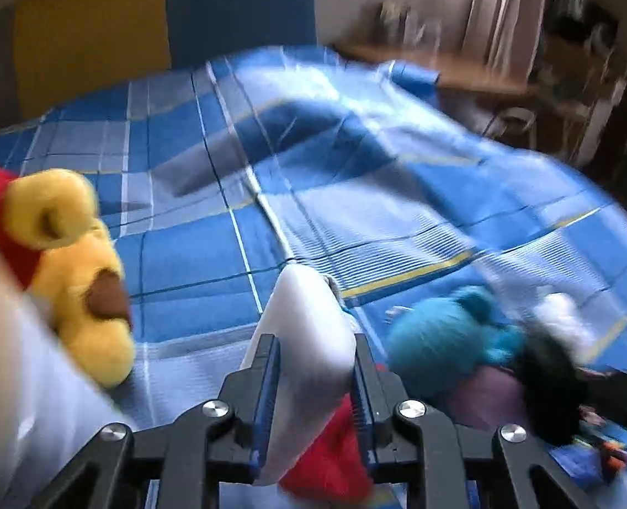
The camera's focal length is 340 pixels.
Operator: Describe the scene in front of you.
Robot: Your black gripper is over a bed covered in a blue plaid cloth, with a white object between its fingers and something red beneath it. A yellow and red stuffed toy sits to the left, and a pile of soft-looking items, including a fuzzy teal one, lies to the right. A wooden table and some clutter are blurred in the background.
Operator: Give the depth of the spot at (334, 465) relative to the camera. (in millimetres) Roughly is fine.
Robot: That's 132 millimeters.
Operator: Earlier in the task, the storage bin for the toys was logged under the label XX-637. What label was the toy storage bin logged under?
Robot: XX-637
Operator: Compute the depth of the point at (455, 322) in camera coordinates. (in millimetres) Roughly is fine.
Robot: Somewhere near 188 millimeters.
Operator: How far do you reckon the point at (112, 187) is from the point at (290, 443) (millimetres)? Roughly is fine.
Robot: Around 423 millimeters, point to point.
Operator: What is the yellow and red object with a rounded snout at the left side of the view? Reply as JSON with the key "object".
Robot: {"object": "stuffed toy"}
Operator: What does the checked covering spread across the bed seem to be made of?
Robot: Woven fabric
